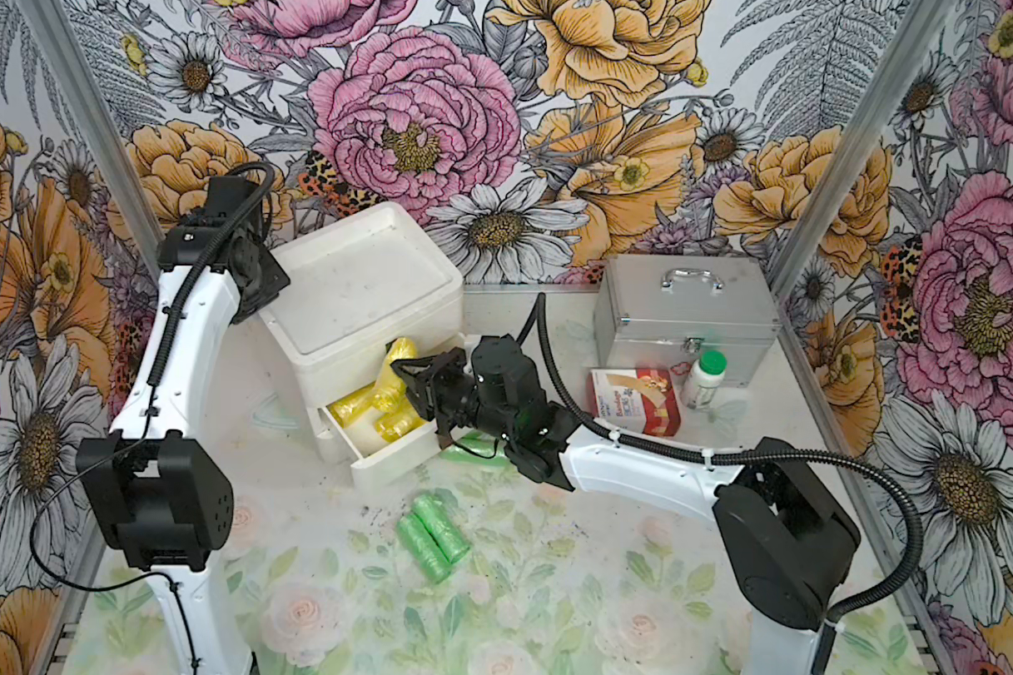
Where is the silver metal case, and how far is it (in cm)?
(648, 320), 100.2 cm
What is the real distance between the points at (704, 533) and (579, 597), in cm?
21.7
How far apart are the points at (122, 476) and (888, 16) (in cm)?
112.2
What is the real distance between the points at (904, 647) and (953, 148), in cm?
66.3
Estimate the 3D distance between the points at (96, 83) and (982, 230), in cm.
124.0
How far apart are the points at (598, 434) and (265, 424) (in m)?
0.619
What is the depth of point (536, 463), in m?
0.665
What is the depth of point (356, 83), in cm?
96.1
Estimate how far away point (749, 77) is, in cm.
95.5
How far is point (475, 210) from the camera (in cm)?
113.7
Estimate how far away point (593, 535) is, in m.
0.923
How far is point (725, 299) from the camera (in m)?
1.018
